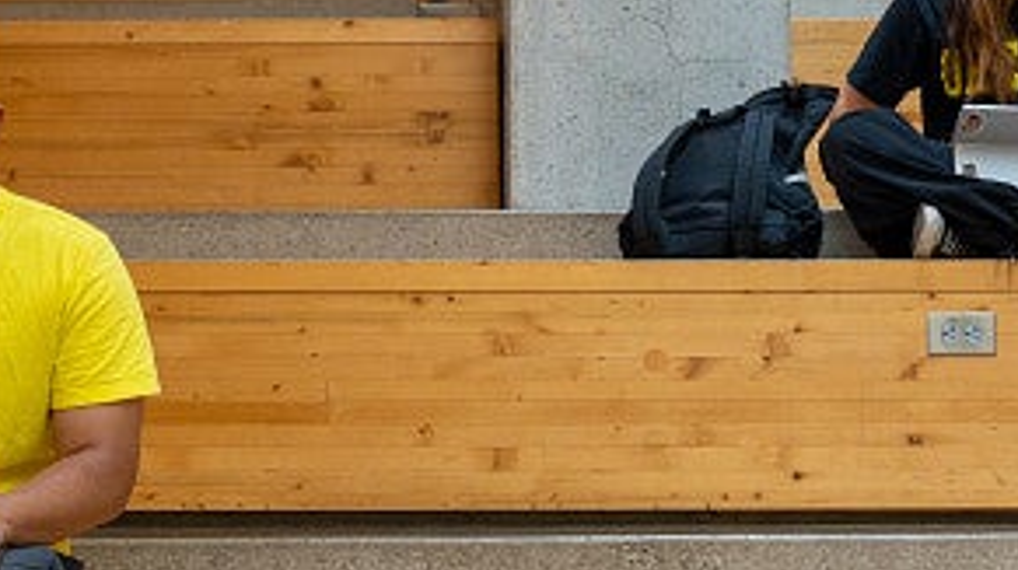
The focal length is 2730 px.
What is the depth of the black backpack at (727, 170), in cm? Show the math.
Edge pixels: (616, 227), (824, 227)
Real size ~ 27.4 cm
Apparent size = 824 - 616 = 208 px
Depth = focal length * real size / apparent size = 2730 * 27.4 / 208 = 359.6 cm
